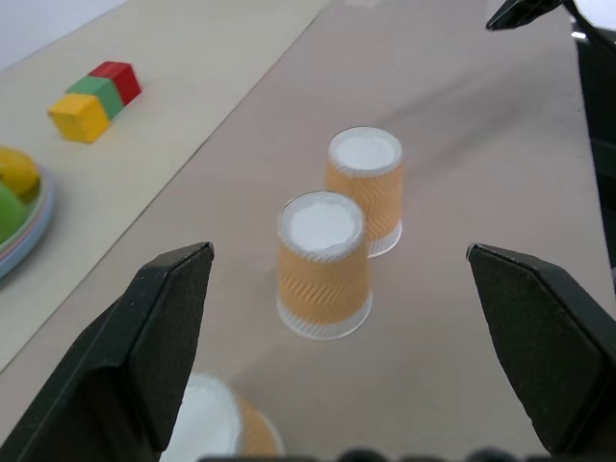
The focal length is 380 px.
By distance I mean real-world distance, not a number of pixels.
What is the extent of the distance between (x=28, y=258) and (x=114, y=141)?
0.171 metres

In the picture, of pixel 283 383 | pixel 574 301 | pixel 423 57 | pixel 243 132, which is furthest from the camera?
pixel 423 57

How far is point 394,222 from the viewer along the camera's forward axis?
0.999 feet

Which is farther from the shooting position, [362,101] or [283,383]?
[362,101]

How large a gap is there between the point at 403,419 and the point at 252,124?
35.4 cm

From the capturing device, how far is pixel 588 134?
16.72 inches

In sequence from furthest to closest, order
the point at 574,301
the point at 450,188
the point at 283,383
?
the point at 450,188 → the point at 283,383 → the point at 574,301

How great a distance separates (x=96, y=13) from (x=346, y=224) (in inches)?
30.34

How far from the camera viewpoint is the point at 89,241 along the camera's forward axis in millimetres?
345

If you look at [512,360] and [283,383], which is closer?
[512,360]

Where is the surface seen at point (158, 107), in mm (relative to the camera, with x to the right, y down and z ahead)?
(-194, -163, 492)

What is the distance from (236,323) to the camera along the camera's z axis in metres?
0.286

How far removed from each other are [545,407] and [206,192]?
1.154ft

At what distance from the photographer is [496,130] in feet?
1.417

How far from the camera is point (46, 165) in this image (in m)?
0.419

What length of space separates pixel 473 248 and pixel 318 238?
0.421 ft

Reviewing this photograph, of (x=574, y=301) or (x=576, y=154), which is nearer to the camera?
(x=574, y=301)

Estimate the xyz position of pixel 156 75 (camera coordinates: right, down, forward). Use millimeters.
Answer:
(-220, -229, 549)

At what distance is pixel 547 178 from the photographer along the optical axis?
37.8cm

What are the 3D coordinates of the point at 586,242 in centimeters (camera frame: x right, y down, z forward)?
(23.9, 0.8, 32.5)

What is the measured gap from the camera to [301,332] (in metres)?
0.274

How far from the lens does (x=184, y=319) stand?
0.266ft

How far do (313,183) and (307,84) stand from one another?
0.202 metres
